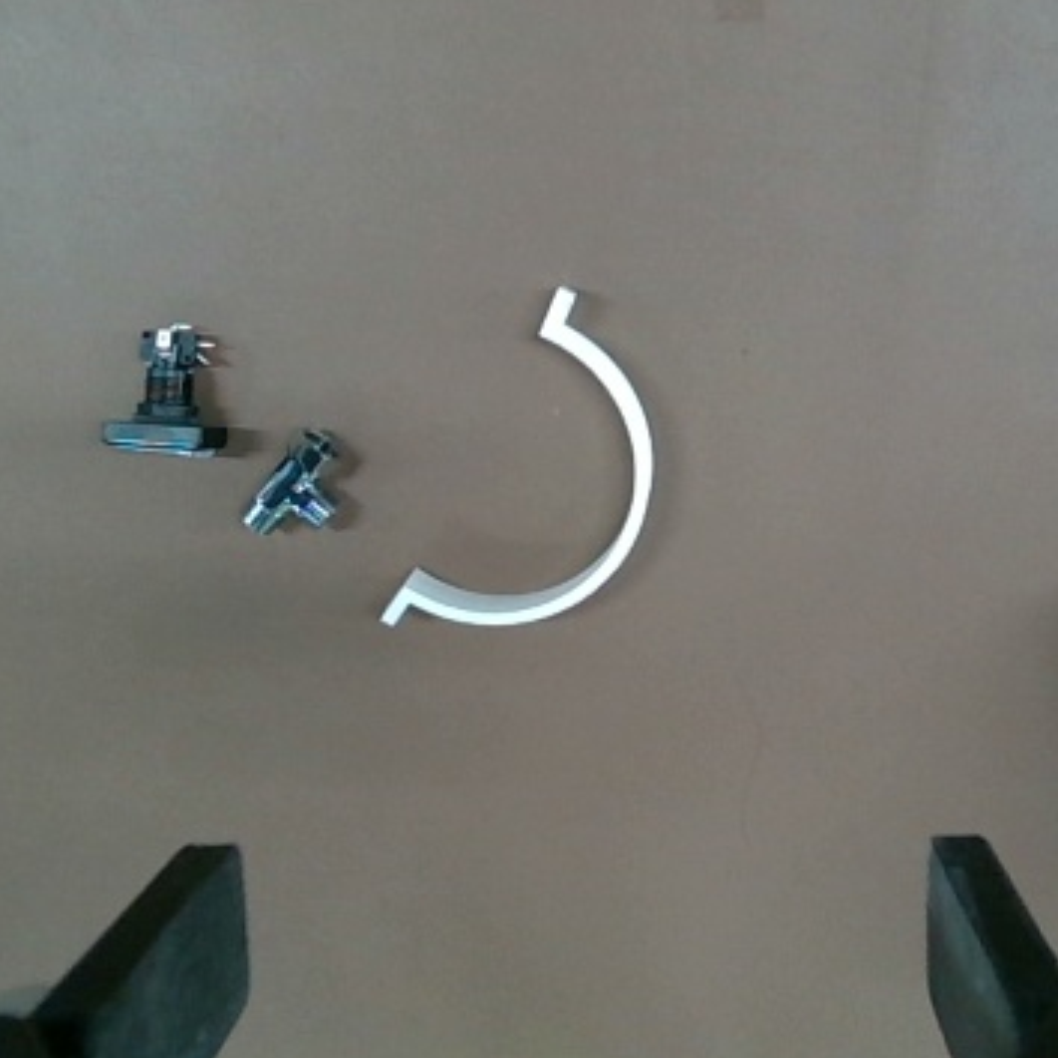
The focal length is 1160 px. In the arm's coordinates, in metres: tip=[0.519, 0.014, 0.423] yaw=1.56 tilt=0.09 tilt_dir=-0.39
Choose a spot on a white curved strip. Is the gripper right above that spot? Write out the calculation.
White curved strip: pixel (422, 593)
Spot straight below the gripper: (677, 402)
Offset right in the image ≈ -0.131 m
Offset up in the image ≈ -0.095 m
Image right, in the arm's axes = (cos(yaw), sin(yaw)) = (cos(1.56), sin(1.56)) = (0.011, 1.000)
Image up, in the arm's axes = (-sin(yaw), cos(yaw)) = (-1.000, 0.011)
Move = offset right * image right + offset up * image up = -0.131 * (0.011, 1.000) + (-0.095) * (-1.000, 0.011) = (0.094, -0.132) m
Goal = tip + move = (0.519, 0.014) + (0.094, -0.132) = (0.613, -0.118) m
Distance to move = sqrt(0.094^2 + (-0.132)^2) = 0.162 m
Lined up (within 0.02 m)? 0.162 >= 0.02, so no
